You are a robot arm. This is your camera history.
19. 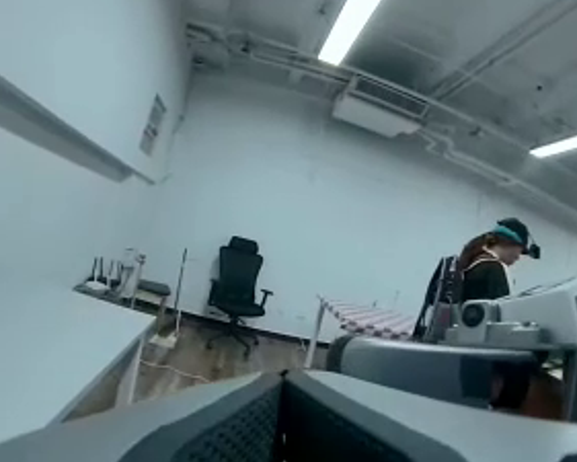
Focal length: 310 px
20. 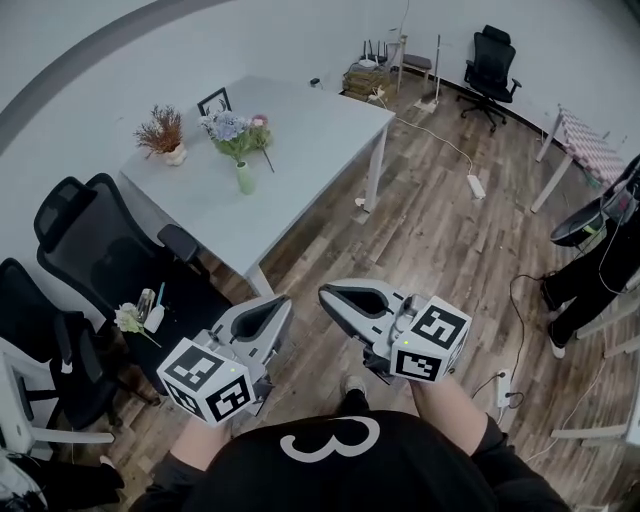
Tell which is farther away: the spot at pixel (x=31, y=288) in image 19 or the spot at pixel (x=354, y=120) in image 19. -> spot at pixel (x=354, y=120) in image 19
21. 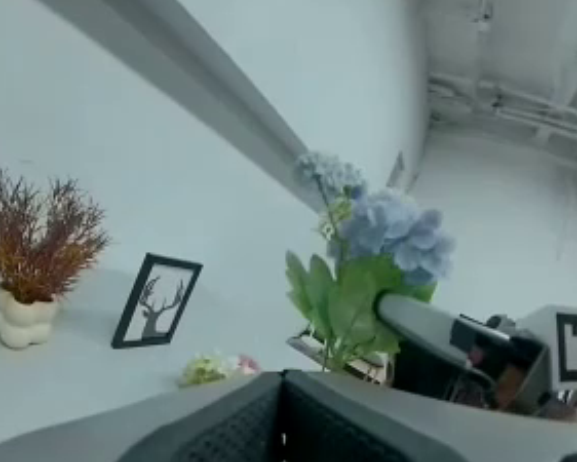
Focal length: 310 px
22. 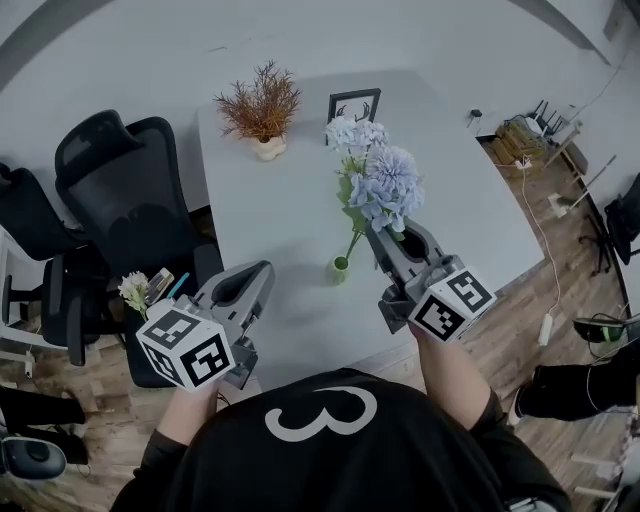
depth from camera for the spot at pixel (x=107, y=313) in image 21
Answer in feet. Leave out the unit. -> 2.1
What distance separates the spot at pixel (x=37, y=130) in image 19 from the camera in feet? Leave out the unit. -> 4.5
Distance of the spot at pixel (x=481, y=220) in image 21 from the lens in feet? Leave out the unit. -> 9.6
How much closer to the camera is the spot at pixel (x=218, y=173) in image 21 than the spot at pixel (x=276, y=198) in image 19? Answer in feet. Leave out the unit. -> 8.0
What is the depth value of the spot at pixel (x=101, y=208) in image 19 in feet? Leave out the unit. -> 8.0
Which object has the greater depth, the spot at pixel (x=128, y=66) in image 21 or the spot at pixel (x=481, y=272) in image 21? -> spot at pixel (x=481, y=272) in image 21
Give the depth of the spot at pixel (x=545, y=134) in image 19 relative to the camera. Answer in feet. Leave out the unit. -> 11.7
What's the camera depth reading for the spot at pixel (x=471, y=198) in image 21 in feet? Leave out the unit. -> 9.8
